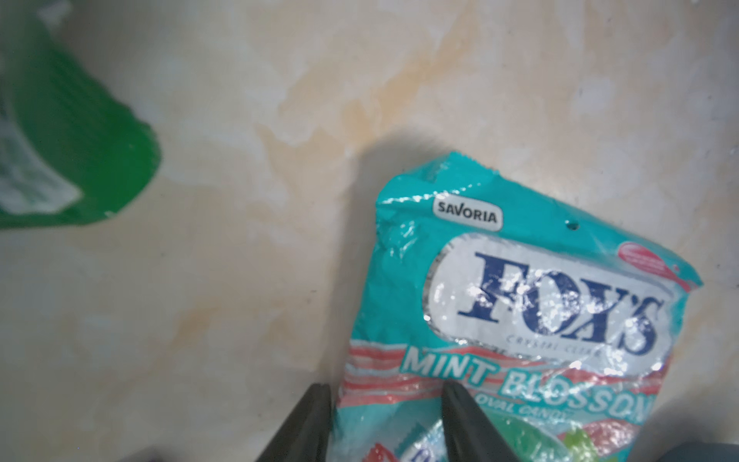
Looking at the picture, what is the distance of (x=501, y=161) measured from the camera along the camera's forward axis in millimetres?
88

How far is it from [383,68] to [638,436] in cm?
22.7

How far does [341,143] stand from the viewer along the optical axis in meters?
0.075

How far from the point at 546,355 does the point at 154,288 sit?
120mm

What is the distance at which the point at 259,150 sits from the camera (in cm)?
7.1

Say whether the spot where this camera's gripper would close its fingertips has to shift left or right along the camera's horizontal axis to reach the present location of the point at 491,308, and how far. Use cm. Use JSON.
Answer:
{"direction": "right", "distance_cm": 3.3}

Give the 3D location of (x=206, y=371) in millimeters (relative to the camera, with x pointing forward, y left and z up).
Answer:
(84, 56, -39)

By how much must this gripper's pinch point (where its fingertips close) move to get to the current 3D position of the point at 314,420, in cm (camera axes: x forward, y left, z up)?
(-2.2, 1.8, 0.4)

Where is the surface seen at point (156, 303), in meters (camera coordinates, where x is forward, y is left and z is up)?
(0.076, 0.065, -0.016)

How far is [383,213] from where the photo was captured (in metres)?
0.076

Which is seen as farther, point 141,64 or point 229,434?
point 229,434

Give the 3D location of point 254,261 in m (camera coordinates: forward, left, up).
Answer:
(0.079, 0.038, -0.005)

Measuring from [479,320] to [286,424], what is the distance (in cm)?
6.0

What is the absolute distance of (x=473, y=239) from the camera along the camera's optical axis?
74mm

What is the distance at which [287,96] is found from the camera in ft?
0.228

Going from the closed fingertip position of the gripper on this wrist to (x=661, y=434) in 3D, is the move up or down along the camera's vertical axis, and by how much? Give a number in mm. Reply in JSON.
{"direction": "down", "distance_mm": 57}

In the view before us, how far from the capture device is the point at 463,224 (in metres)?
0.076

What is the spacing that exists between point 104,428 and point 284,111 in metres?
0.108

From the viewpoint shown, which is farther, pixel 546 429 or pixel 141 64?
pixel 546 429

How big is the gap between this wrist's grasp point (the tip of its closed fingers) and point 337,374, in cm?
1.6

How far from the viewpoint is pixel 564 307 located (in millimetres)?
81

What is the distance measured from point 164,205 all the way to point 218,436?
7.6 cm

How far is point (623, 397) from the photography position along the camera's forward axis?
0.298ft

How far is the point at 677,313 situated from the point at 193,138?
0.168 metres

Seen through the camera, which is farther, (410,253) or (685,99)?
(685,99)
